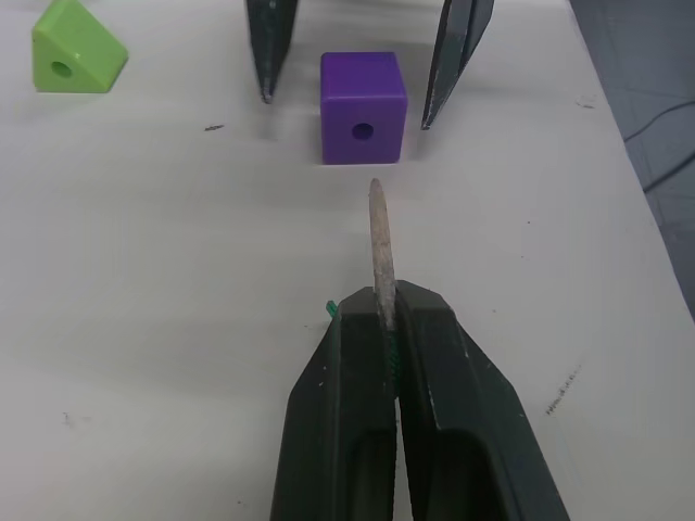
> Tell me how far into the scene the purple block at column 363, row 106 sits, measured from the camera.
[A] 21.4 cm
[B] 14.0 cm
[B] 14.0 cm
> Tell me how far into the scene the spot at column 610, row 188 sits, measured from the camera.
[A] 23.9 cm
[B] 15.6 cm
[B] 15.6 cm
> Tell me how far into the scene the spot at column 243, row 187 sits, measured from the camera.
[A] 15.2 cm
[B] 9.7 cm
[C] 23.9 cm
[A] 15.2 cm
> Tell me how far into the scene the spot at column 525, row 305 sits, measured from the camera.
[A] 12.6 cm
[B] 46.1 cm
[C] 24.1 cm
[A] 12.6 cm
